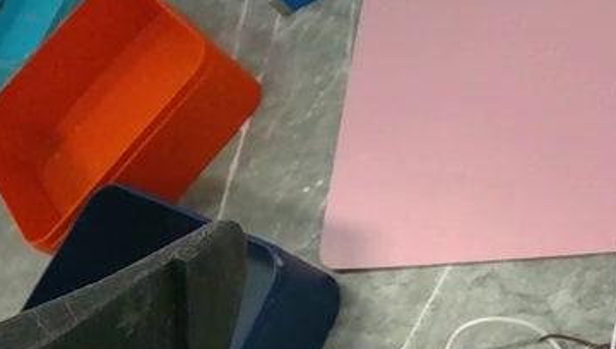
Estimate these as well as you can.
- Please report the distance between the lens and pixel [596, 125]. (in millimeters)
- 394 mm
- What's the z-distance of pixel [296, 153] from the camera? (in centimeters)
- 52.1 cm
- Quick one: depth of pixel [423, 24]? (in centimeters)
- 50.1 cm
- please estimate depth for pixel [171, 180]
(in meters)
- 0.559 m
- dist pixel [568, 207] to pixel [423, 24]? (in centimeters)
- 17.9 cm
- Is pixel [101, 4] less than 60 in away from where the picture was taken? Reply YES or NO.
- YES
